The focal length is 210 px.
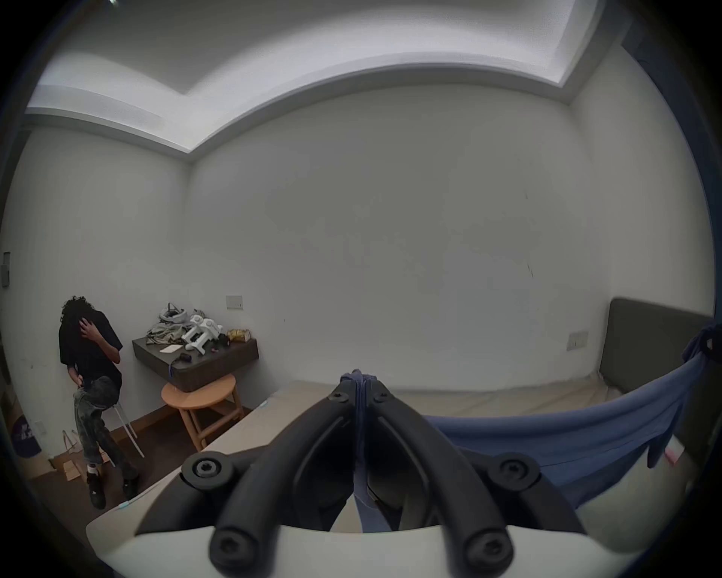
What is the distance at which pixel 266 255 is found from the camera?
122.7 centimetres

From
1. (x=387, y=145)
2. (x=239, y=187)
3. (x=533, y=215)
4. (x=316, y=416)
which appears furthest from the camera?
(x=239, y=187)

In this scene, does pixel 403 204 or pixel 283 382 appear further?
pixel 283 382

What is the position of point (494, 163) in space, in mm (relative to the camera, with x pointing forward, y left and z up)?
(856, -703, 670)

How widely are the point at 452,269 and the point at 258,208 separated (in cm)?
121.9

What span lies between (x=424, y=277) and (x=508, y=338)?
1.815ft

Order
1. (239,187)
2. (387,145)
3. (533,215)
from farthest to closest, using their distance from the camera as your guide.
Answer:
(239,187) > (387,145) > (533,215)

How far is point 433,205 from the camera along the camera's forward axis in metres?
0.966

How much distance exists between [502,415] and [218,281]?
1932 mm

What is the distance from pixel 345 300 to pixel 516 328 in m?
0.915

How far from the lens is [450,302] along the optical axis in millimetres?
982

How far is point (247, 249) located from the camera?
4.153 ft

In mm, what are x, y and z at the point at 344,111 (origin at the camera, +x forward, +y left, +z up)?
(1033, 106, 1123)

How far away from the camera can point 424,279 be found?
1007 mm

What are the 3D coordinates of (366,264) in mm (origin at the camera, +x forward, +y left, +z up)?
(1074, -27, 130)

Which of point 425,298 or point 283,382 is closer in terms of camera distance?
point 425,298

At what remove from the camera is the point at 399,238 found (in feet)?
3.352

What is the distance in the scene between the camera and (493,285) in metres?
0.921

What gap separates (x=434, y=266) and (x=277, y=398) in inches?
42.27

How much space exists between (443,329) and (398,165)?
876 millimetres

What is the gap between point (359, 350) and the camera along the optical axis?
3.679ft

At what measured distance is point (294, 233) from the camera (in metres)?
1.165

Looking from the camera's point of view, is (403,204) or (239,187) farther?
(239,187)
